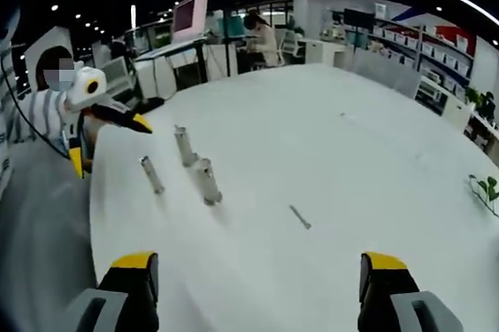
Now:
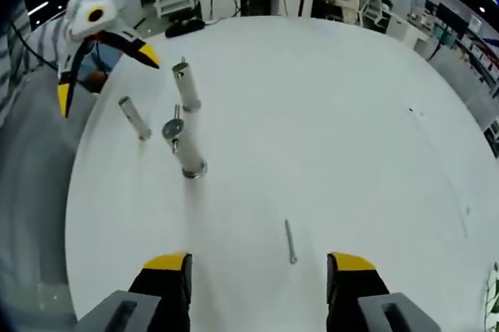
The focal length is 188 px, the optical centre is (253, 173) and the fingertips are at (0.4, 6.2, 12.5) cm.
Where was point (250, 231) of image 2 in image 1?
[270, 221]
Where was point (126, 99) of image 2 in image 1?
[146, 157]
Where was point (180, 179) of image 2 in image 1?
[206, 209]
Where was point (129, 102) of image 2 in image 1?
[148, 160]
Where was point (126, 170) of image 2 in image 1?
[153, 218]
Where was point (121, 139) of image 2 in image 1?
[137, 197]
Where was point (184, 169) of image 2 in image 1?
[207, 199]
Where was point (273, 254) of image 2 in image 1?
[291, 229]
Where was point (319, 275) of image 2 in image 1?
[333, 233]
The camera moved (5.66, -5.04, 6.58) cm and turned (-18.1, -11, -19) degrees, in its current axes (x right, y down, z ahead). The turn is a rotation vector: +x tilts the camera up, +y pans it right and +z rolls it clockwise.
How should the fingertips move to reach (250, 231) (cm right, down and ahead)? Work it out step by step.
In image 1: (270, 221)
Lens distortion: small
Corrected for the turn = (270, 221) rotated by (18.1, 11, 19) degrees = (299, 171)
Parallax in y = 171 - 231 = -60 px
Pixels from centre = 171 - 173 = -2 px
Depth = (focal length * move down - pixels from centre * move ahead) / parallax = (188 * (-5.04) - (-2) * 6.58) / (-60) = (-947.52 - (-13.16)) / (-60) = -934.36 / (-60) = 15.6 cm
Right of the camera: about -0.2 cm
Down from the camera: about 5.0 cm
From the fingertips = (right, down, depth) - fingertips = (-0.2, 5.0, 15.6) - (0.4, 6.2, 12.5) = (-0.6, -1.2, 3.1) cm
Would the fingertips close on that exact spot? no
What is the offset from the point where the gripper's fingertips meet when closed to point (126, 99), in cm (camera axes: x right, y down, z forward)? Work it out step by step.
In image 1: (146, 157)
Lens distortion: too large to triangulate
Estimated depth: about 15.1 cm
Right of the camera: about -13.1 cm
Down from the camera: about -7.7 cm
From the fingertips = (right, down, depth) - fingertips = (-13.1, -7.7, 15.1) - (0.4, 6.2, 12.5) = (-13.5, -13.9, 2.6) cm
Would the fingertips close on that exact spot? no
